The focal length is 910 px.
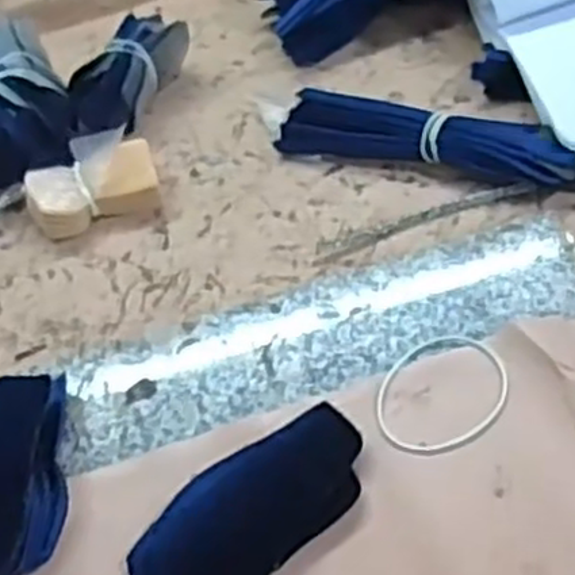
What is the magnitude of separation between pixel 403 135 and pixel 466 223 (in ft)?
0.266

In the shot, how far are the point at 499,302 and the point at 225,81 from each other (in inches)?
12.69

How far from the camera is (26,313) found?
59.0 centimetres

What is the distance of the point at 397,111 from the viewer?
0.602m

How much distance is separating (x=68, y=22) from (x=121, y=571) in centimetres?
52.6

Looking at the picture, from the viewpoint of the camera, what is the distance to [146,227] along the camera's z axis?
2.029 ft

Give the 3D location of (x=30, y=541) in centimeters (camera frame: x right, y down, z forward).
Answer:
(-11.4, 11.5, 43.5)

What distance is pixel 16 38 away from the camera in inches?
26.86

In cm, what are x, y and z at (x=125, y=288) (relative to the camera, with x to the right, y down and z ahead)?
(-9.9, 0.1, 58.6)

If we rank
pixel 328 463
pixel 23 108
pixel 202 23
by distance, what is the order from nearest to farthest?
pixel 328 463 < pixel 23 108 < pixel 202 23

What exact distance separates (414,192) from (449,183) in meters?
0.024

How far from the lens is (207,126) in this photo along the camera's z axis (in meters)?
0.678

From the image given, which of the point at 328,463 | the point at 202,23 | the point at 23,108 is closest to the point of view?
the point at 328,463

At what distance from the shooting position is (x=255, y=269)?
1.878ft

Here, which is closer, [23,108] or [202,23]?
[23,108]

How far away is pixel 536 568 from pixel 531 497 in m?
0.034

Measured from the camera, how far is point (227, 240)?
59.6cm

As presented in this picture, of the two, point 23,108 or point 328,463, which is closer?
point 328,463

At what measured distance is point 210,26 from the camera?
764 millimetres

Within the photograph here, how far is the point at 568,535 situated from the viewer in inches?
15.31

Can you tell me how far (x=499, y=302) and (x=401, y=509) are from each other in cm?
13.4

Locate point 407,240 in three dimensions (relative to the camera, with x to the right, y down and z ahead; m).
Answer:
(0.075, -0.030, 0.559)
